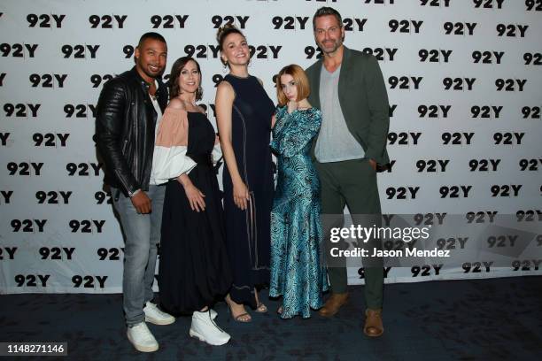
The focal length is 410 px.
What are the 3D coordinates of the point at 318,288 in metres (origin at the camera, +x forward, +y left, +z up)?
(2.90, -0.33, -0.76)

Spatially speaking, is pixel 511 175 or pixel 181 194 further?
pixel 511 175

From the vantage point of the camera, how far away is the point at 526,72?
3.87 meters

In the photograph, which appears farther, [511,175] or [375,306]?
[511,175]

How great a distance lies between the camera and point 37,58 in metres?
3.49

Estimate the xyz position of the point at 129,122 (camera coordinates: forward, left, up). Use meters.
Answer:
(2.59, 0.89, 0.36)

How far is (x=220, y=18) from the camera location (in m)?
3.52

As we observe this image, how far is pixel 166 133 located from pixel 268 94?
129 cm

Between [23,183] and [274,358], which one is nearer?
[274,358]

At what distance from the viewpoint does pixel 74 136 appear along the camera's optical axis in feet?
11.7

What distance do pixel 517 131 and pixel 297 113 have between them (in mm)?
2419

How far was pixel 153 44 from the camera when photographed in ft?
8.92

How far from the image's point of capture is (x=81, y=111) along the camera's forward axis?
139 inches

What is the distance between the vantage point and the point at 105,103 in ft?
8.32

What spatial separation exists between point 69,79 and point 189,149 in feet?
5.21

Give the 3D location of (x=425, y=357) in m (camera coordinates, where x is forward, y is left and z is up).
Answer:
(2.55, -0.96, -1.09)

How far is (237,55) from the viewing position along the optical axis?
2.88 metres

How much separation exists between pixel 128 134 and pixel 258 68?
1.46m

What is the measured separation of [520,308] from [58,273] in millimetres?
3880

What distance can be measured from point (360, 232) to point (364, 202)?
0.71 ft

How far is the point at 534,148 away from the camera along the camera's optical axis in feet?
12.9
